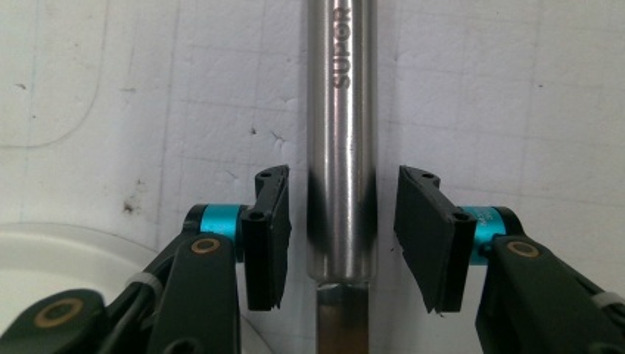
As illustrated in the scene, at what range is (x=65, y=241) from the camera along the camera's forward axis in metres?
0.107

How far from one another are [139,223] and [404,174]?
0.094m

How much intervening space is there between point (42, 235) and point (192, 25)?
8.9 cm

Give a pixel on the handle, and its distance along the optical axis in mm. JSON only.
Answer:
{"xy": [339, 111], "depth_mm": 98}

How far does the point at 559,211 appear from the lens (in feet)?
0.368

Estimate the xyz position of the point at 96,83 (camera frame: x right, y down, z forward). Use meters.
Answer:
(-0.078, -0.034, 0.114)

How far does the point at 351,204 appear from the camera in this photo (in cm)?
9.7

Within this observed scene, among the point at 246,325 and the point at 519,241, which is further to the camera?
the point at 246,325

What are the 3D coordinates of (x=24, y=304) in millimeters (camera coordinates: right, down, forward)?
(-97, 43, 106)

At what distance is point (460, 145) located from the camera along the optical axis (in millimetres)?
112

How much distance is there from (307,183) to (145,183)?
60 mm

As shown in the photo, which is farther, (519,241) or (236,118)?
(236,118)

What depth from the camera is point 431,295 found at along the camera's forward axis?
0.075 m

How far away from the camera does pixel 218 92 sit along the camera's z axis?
11.3 centimetres

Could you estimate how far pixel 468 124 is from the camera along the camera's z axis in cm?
11.2

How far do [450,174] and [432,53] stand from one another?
0.140ft

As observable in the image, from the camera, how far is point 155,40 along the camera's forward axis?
113 mm

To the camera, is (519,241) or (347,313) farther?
(347,313)
